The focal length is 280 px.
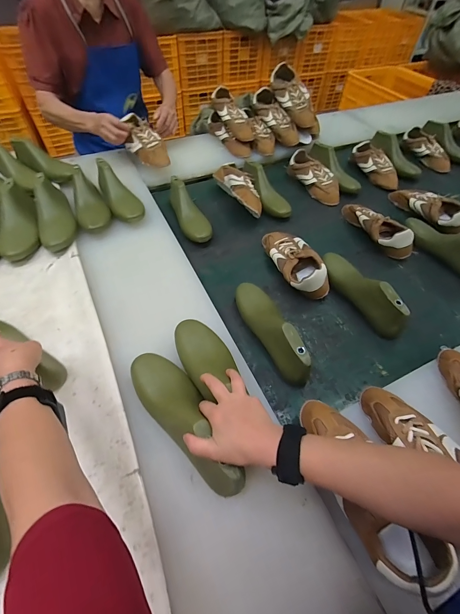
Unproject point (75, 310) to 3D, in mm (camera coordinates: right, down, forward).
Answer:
(-321, 8, 587)

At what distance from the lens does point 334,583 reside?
363mm

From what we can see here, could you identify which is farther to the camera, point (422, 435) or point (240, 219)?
point (240, 219)

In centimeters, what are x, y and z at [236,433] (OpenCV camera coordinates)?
(0.8, 15.4, 34.3)

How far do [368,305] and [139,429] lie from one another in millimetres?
541

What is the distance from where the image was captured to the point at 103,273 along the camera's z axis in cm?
64.6

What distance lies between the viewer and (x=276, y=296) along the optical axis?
2.267 feet

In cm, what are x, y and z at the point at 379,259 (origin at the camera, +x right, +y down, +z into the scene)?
(42.6, -13.5, 80.2)

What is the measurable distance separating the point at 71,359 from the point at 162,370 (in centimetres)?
19.0

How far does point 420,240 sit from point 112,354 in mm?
890

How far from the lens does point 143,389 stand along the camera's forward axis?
462 millimetres

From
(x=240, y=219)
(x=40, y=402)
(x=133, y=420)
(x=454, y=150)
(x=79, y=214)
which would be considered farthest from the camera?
(x=454, y=150)

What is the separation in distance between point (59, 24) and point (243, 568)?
4.700 feet

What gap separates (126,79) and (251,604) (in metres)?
1.48

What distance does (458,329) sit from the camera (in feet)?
2.18

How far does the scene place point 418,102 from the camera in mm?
1171

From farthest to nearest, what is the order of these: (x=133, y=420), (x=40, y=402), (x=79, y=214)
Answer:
(x=79, y=214) → (x=133, y=420) → (x=40, y=402)

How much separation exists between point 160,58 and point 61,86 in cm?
38.5

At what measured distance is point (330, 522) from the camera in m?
0.40

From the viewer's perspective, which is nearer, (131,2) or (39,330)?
(39,330)

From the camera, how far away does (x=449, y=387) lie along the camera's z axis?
1.660ft

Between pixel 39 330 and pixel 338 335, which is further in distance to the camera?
pixel 338 335

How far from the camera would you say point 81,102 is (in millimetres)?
1037
